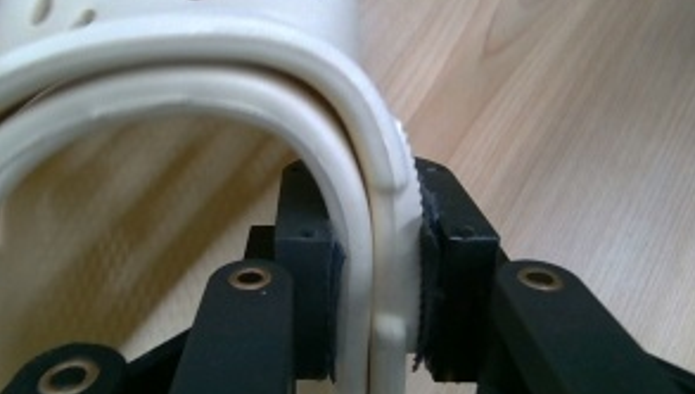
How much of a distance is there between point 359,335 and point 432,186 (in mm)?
31

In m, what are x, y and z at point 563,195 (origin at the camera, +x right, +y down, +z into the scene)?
(0.078, -0.001, 0.194)

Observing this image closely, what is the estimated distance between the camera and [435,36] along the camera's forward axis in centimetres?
20.2

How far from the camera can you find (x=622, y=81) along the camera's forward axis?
0.215 meters

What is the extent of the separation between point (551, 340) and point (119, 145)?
0.145 m

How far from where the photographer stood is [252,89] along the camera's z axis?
0.078 m

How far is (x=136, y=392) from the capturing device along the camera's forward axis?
62 millimetres

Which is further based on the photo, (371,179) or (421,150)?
(421,150)

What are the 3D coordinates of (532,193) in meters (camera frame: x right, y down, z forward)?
(0.067, -0.001, 0.191)

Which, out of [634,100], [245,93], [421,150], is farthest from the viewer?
[634,100]

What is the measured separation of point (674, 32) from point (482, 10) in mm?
88

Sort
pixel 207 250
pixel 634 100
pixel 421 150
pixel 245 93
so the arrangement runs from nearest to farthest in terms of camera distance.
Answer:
pixel 245 93 < pixel 207 250 < pixel 421 150 < pixel 634 100

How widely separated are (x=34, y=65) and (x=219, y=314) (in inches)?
1.82

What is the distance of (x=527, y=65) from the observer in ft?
0.681

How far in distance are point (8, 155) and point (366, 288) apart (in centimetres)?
6.1

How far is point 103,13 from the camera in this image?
0.289ft

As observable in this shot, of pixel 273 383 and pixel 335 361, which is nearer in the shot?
pixel 273 383

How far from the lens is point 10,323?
0.131 m

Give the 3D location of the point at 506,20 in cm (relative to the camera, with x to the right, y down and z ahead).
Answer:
(6.4, -7.2, 21.2)

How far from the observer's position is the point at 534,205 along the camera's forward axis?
19.0 centimetres

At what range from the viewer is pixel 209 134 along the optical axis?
172 millimetres

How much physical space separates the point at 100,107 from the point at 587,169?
0.177 m

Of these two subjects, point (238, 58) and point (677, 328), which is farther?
point (677, 328)
